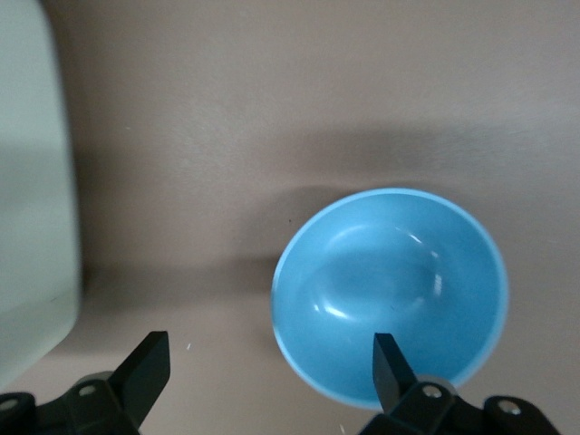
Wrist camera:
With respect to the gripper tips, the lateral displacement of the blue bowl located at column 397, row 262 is 81 mm right.
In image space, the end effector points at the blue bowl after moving up.
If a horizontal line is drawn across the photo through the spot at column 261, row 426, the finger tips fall above it.
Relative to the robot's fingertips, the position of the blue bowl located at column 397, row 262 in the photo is higher.
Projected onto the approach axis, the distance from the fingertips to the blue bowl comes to 76 mm.
